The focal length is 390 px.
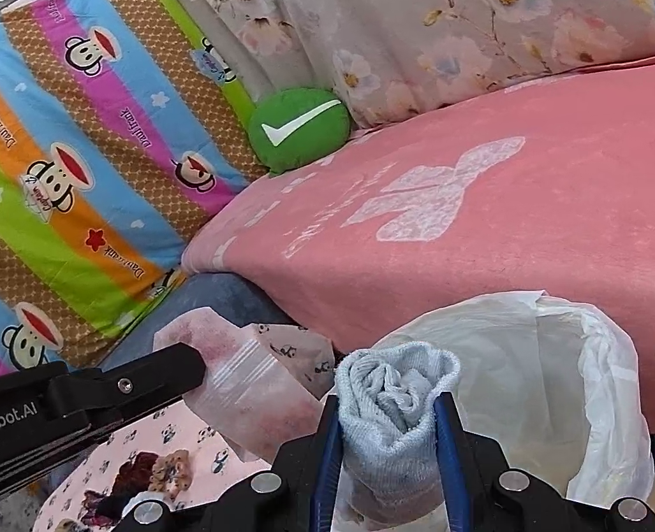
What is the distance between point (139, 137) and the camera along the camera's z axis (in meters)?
1.109

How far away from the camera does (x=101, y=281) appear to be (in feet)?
3.465

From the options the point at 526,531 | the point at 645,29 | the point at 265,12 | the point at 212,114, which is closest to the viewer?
the point at 526,531

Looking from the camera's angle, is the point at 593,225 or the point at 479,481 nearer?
the point at 479,481

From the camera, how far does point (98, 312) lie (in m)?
1.056

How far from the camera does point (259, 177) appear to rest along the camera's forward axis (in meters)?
1.411

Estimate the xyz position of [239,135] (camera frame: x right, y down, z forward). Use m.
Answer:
(-0.325, -0.471, 1.351)

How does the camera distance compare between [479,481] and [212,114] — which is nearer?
[479,481]

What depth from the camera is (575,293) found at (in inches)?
10.39

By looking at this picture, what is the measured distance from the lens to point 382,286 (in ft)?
1.523

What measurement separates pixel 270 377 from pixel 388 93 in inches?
45.57

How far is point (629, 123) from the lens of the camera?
0.385 meters

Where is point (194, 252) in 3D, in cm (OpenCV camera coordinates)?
(-41.2, -4.8, 117.9)

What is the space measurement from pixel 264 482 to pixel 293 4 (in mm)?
1314

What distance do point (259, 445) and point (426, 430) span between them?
72 mm

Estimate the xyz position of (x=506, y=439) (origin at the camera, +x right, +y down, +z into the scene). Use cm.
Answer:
(19.9, 19.5, 38.1)

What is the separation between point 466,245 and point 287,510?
348 mm

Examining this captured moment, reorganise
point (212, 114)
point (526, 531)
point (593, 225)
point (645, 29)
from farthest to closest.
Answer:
point (212, 114)
point (645, 29)
point (593, 225)
point (526, 531)

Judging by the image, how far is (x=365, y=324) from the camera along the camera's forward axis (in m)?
0.561

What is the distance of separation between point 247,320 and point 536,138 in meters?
0.726

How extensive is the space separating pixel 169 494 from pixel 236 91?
4.327 feet

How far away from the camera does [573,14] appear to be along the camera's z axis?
1.939 ft
